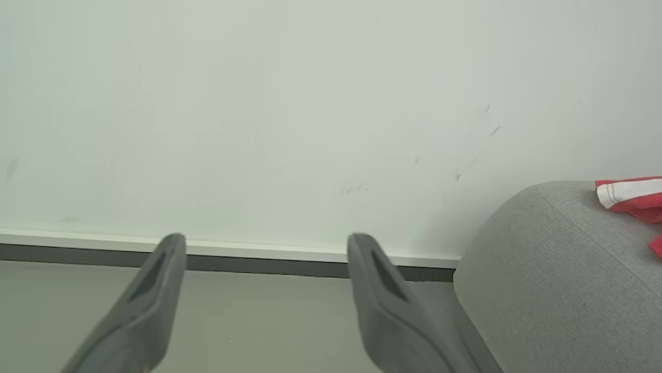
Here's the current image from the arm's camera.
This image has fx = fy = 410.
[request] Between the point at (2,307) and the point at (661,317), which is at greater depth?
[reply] the point at (2,307)
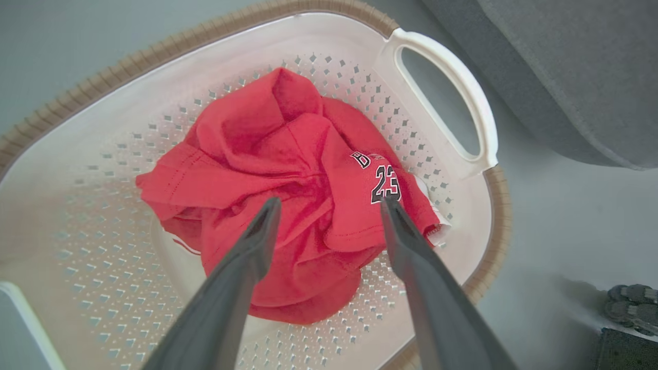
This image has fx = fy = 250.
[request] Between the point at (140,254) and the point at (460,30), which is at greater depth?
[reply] the point at (460,30)
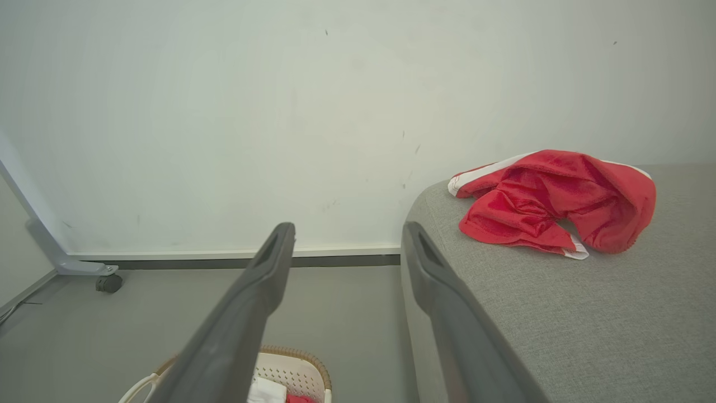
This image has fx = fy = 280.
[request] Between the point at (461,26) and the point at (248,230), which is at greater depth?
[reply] the point at (248,230)
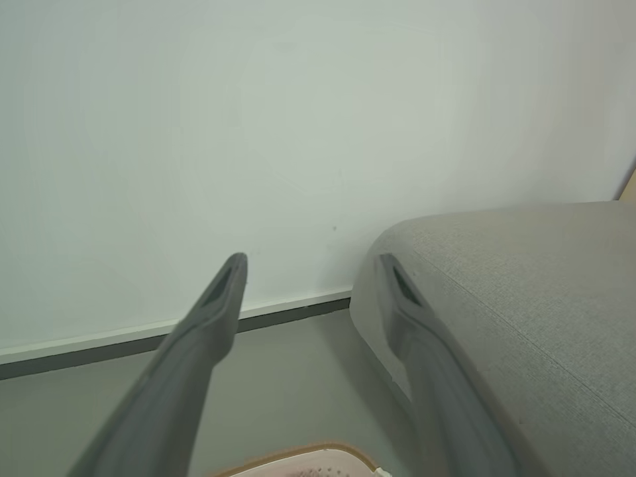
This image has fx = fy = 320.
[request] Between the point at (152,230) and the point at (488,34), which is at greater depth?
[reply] the point at (488,34)
